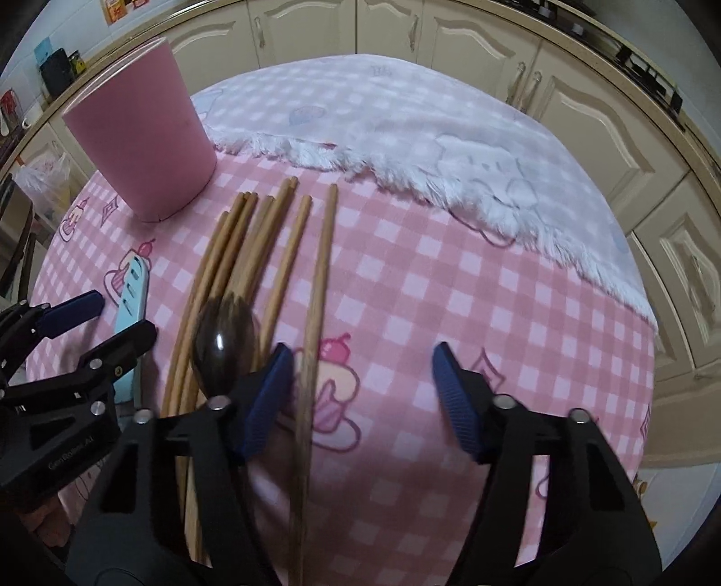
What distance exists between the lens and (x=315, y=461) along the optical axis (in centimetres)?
10.1

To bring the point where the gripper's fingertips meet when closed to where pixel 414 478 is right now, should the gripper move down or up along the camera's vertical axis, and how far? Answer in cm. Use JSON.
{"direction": "down", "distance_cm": 5.2}

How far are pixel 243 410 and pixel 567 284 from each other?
17.8 cm

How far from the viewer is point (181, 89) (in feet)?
0.376

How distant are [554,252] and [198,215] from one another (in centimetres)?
22.8

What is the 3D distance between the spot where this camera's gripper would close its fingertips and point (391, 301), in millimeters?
28

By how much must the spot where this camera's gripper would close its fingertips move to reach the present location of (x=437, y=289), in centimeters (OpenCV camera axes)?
(3.6, -3.1, 0.7)

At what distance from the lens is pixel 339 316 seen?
130 mm

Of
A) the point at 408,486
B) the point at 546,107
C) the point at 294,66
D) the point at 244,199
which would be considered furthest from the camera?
the point at 546,107

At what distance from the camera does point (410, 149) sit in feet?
0.577

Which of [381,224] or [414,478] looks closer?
[414,478]

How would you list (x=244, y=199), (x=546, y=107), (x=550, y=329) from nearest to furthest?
(x=550, y=329) < (x=244, y=199) < (x=546, y=107)

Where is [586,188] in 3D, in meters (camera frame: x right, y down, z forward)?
(0.191, -0.076, 0.172)

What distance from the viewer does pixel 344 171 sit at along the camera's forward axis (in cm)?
16.8

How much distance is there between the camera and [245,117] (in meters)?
0.198

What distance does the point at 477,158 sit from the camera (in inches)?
6.87

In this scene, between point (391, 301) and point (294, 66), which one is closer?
point (391, 301)

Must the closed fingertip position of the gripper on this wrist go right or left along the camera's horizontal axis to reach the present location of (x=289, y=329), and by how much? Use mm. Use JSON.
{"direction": "left", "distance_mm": 36}

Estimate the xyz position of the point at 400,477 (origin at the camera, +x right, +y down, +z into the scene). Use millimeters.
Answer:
(16, 88, 98)

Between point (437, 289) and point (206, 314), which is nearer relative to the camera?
point (206, 314)

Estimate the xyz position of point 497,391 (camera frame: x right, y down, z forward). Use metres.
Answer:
(0.064, 0.054, 0.114)

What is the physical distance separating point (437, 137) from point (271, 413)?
0.200m

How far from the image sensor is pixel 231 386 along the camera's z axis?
10.2 centimetres

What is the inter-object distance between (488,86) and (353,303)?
742 mm

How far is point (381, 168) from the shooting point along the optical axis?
161mm

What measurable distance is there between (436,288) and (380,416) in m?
0.067

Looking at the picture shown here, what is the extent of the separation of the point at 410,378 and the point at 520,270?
0.087 m
